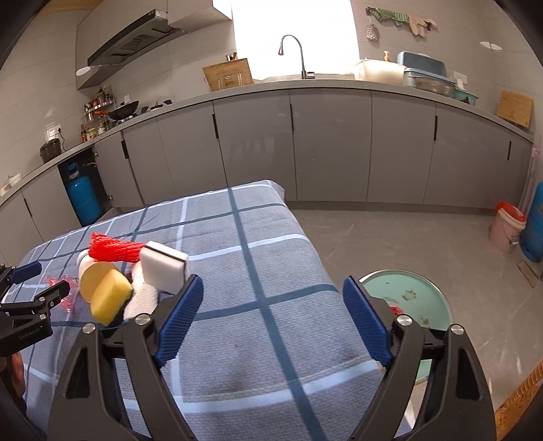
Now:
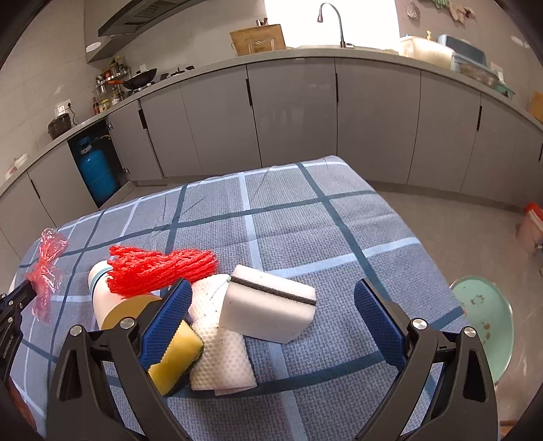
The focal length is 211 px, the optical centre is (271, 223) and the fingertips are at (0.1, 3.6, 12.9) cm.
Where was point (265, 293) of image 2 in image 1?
[159, 254]
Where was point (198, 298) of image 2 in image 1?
[137, 268]
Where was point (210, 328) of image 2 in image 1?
[140, 283]
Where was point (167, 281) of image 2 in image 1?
[121, 256]
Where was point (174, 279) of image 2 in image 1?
[124, 255]
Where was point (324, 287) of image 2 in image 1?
[213, 266]
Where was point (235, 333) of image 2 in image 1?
[151, 287]
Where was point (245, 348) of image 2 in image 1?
[156, 296]
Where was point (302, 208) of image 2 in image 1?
[218, 218]
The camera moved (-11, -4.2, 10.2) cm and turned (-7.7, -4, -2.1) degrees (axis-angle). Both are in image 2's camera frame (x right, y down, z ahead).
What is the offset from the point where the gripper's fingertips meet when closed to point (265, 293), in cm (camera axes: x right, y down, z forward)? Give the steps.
Same point in image 1: (159, 254)
Lens distortion: too large to triangulate
Depth ≈ 12.2 cm
Right of the camera ≈ -0.4 cm
Down from the camera ≈ 4.2 cm
Offset = (right, down, depth) - fingertips = (-0.4, 4.2, 12.2) - (0.1, 3.6, 12.9) = (-0.5, 0.6, -0.7) cm
Between the fingers? yes
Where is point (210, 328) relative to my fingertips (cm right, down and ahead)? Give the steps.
Same point in image 1: (140, 283)
Lens distortion: large, but it mostly cancels out here
Without the rotation = (140, 283) rotated by (7.7, 4, 2.1) degrees = (161, 247)
Shift in y = 247 - 328 = -81 px
Pixels from centre = 247 - 223 = 24 px
Depth = (focal length · move down - pixels from centre · move ahead) / shift = (211 · (-4.2) - 24 · 10.2) / (-81) = (-886.2 - 244.8) / (-81) = -1131 / (-81) = 14.0 cm
Right of the camera ≈ -4.6 cm
Down from the camera ≈ 7.9 cm
Offset = (right, down, depth) - fingertips = (-4.6, 7.9, 14.0) - (0.1, 3.6, 12.9) = (-4.7, 4.3, 1.1) cm
Between the fingers? no
